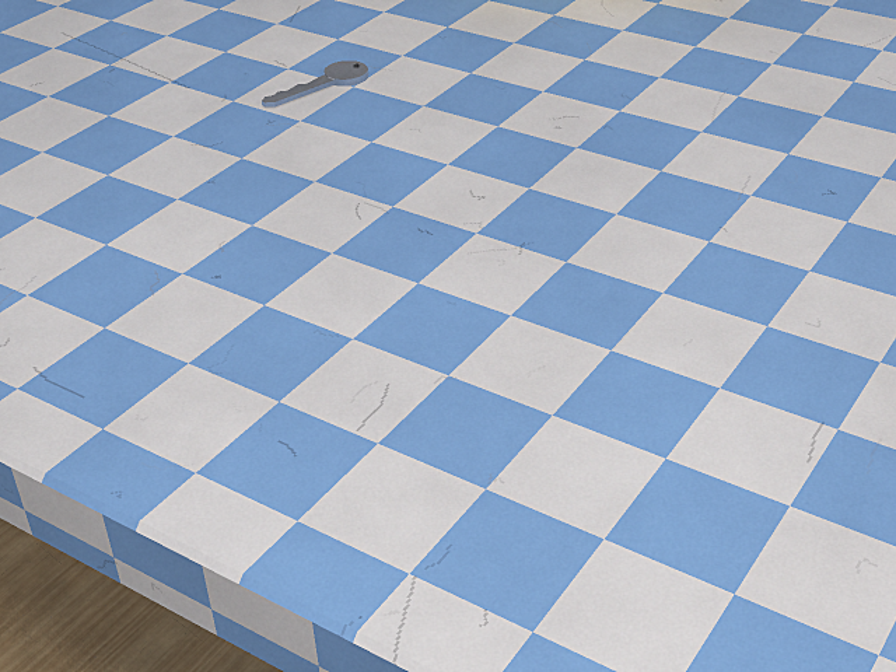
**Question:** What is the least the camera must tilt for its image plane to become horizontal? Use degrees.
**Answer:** 54

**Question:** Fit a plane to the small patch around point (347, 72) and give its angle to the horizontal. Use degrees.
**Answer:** 2

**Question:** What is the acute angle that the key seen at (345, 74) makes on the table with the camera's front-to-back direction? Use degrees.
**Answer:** 43

